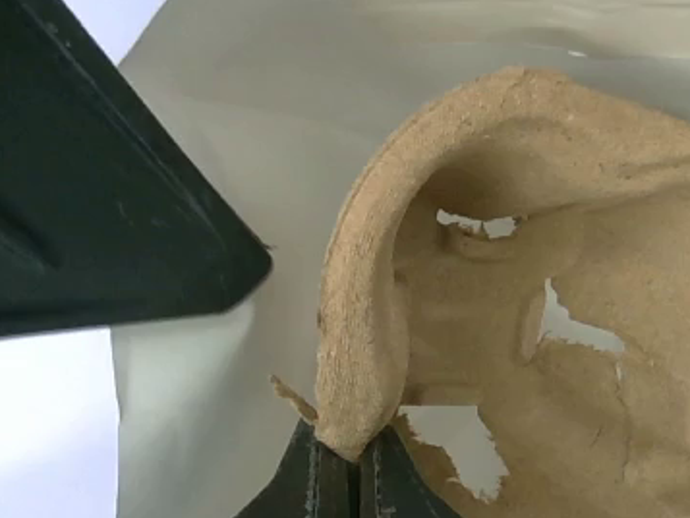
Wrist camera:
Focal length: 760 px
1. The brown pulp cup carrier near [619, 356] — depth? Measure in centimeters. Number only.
16.9
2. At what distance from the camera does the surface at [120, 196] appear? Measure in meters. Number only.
0.110
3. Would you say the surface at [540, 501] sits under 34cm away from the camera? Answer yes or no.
yes
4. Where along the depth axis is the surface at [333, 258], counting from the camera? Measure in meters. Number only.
0.117
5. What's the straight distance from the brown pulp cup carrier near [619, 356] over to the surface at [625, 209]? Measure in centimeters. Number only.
3.6
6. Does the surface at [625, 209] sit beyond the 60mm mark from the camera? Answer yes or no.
yes
